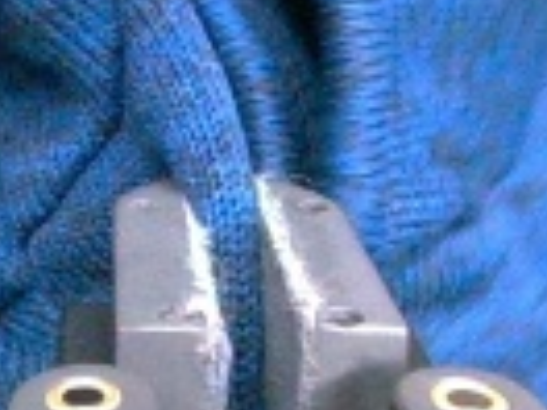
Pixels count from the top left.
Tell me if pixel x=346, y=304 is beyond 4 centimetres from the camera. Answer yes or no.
Yes
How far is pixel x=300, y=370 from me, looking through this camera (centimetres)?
8
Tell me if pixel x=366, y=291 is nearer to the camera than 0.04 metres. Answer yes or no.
No
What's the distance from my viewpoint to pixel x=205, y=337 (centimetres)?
8
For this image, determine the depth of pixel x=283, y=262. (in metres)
0.09
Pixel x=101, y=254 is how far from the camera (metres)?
0.12
